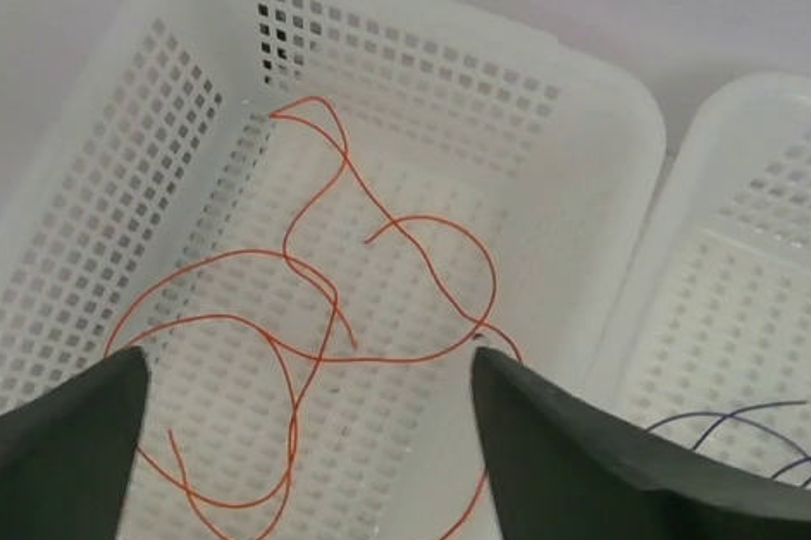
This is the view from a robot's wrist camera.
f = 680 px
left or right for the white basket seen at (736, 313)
Right, that's it.
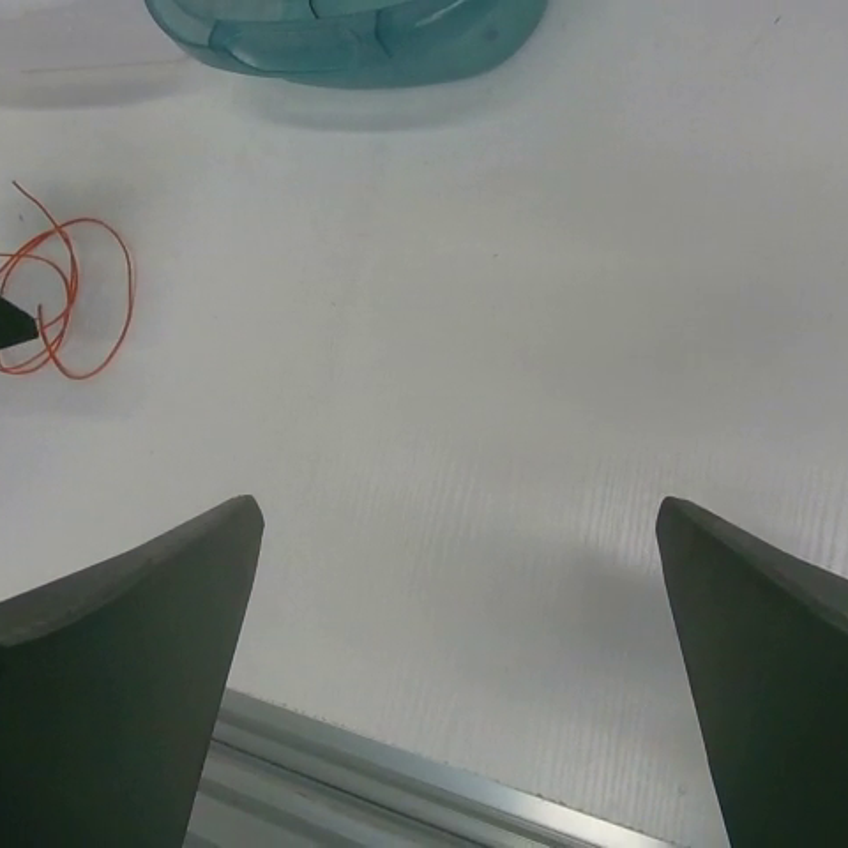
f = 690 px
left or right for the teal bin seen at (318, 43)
Left, that's it.
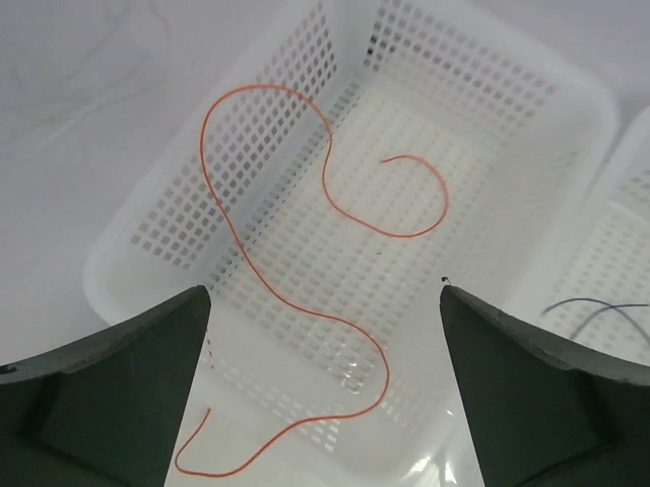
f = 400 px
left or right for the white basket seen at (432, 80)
Right, that's it.
